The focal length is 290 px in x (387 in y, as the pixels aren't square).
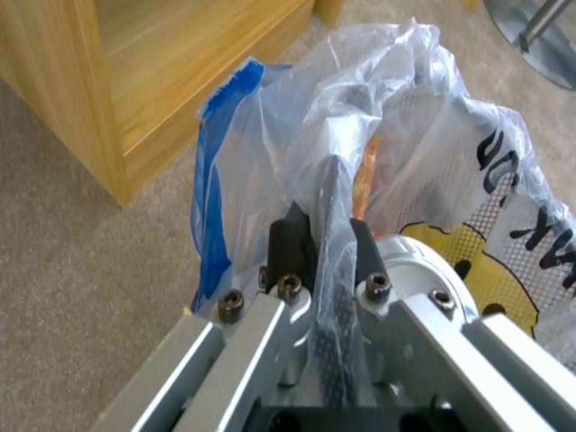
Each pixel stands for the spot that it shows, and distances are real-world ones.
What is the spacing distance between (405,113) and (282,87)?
87mm

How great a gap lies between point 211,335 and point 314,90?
115 mm

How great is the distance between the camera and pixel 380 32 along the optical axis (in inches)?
7.17

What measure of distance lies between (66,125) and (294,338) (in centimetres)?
51.8

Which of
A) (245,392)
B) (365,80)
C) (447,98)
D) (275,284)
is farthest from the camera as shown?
(447,98)

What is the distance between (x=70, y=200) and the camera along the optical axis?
1.571 feet

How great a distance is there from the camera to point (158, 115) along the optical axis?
0.447m

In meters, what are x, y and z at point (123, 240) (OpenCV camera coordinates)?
(-0.269, 0.027, 0.482)

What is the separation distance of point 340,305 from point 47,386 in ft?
1.499

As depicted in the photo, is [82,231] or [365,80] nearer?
[365,80]

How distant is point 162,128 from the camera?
1.493 ft

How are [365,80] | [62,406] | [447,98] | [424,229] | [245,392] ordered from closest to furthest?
[245,392] < [365,80] < [447,98] < [424,229] < [62,406]

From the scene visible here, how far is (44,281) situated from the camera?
1.394ft

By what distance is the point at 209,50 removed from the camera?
1.750 ft

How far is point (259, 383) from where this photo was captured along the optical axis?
7.6 centimetres

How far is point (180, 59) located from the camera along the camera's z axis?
0.501m

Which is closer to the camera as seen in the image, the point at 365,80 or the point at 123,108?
the point at 365,80

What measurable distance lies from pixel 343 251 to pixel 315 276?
0.013m

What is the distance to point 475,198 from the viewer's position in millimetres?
234

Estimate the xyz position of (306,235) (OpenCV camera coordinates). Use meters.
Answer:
(0.009, 0.006, 0.128)

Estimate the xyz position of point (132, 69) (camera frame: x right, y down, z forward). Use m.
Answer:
(-0.244, -0.177, 0.461)

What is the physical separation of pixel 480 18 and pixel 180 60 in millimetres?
1374

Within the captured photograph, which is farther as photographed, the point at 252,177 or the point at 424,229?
the point at 424,229
